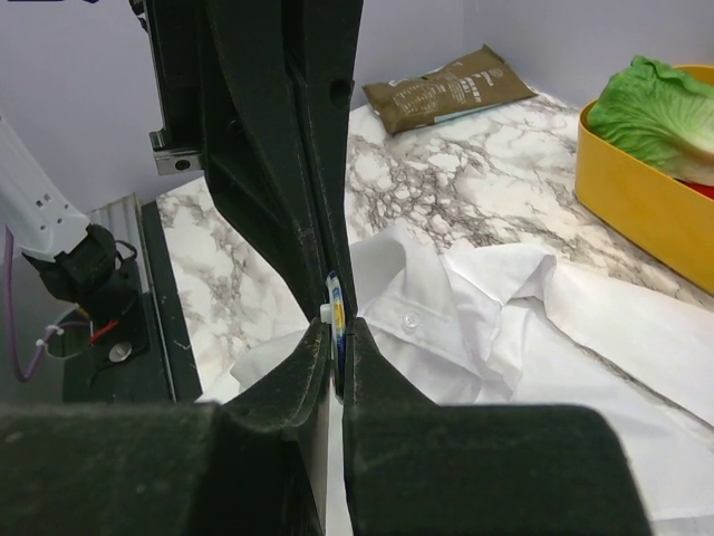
How far off is the brooch at (334, 316) from the hand's fingertips? Answer in a sentence.

Measured at the fingertips, my distance to the brooch at (334, 316) is 0.2 inches.

